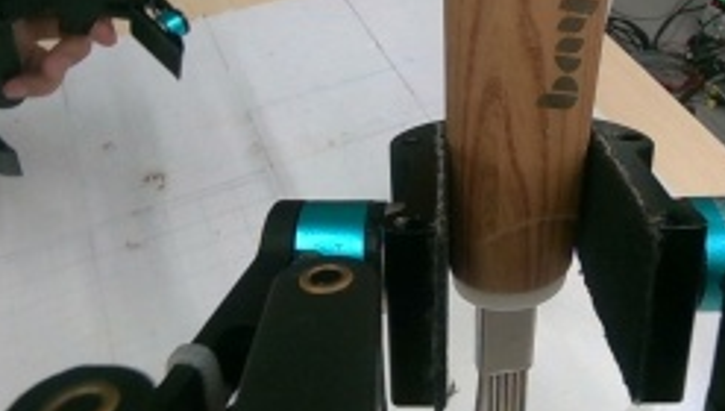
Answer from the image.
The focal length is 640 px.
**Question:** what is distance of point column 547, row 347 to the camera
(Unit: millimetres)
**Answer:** Approx. 367mm.

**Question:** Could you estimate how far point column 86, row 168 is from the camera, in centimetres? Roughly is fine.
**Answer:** Approx. 48cm.

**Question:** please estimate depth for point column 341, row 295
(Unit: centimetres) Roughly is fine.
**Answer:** Approx. 7cm.

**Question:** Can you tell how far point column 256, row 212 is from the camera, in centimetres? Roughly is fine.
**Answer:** Approx. 45cm.

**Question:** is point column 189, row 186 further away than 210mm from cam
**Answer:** Yes.

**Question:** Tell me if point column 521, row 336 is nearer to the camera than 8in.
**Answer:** Yes.

